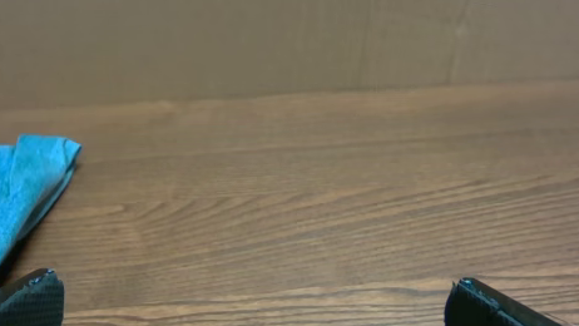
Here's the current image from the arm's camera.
<question>Say the depth of the plain brown cardboard wall near x=232, y=10. I need it in mm. Just the number.</question>
<answer>551</answer>
<question>What's the camera's distance to pixel x=365, y=202 (mm)? Just the number.</question>
<answer>401</answer>
<question>what depth is pixel x=119, y=184 at
I need it in mm. Just the number.</question>
<answer>414</answer>
<question>how far away is pixel x=483, y=232 from the camera in this shot
I need it in mm. Just the number.</question>
<answer>369</answer>
<question>How far does the camera sit from pixel x=171, y=89 (mm)? Just the number.</question>
<answer>593</answer>
